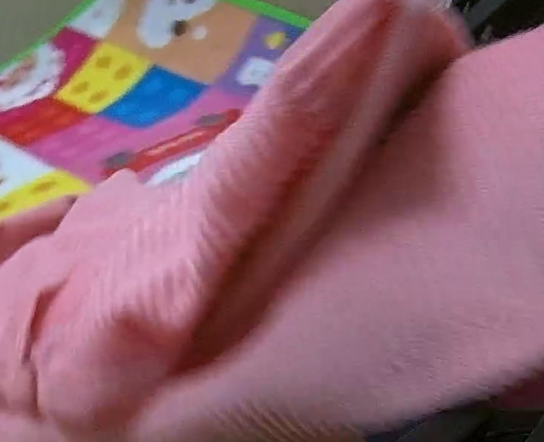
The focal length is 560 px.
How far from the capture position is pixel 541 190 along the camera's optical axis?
0.099 m

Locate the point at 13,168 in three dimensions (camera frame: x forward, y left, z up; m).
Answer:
(0.508, 0.252, 0.053)

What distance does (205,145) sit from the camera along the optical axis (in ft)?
1.583

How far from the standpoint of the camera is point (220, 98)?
0.565 meters

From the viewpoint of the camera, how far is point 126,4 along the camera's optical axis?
665mm

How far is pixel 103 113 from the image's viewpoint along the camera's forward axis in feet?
1.945

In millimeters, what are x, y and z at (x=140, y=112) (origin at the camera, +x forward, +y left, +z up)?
(580, 138, 117)

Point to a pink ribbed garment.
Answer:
(266,249)

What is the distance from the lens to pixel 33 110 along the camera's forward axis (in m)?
0.639

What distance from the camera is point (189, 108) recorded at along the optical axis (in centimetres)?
56.6

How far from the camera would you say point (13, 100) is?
671 mm
